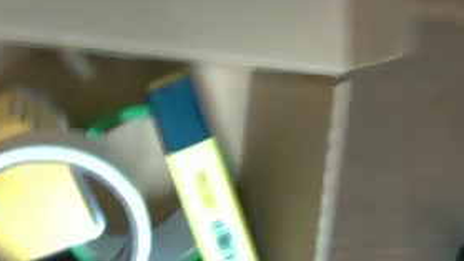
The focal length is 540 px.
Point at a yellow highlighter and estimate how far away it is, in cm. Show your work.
Location: (195, 163)
Edges: (178, 192), (228, 174)
Apparent size = sqrt((228 - 178)**2 + (192 - 174)**2) = 53 px
Actual size ~ 2.5 cm
Depth = focal length * actual size / apparent size = 540 * 2.5 / 53 = 25.5 cm
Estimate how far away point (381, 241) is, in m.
0.380
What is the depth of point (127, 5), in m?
0.212
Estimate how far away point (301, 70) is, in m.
0.235
